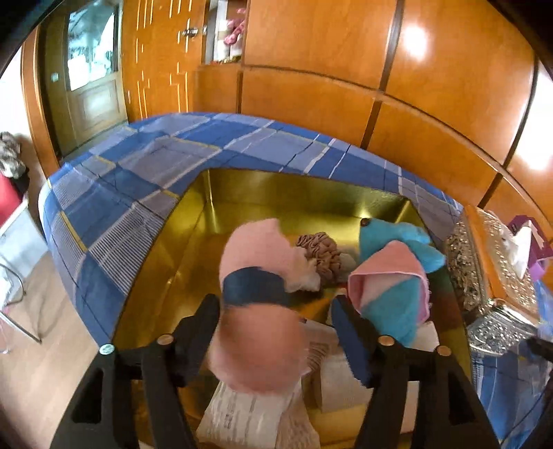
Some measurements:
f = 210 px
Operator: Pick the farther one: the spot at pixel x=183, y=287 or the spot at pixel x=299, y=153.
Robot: The spot at pixel x=299, y=153
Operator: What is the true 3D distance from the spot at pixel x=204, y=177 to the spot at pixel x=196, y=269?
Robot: 11.4 centimeters
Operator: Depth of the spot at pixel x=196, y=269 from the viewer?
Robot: 20.5 centimeters
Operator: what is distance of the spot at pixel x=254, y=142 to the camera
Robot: 40.9 centimeters
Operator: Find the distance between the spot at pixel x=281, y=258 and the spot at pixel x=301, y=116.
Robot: 49.3 centimeters
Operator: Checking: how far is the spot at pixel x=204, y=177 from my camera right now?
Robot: 24.2 centimeters
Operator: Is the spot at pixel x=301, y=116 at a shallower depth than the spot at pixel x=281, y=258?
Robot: No
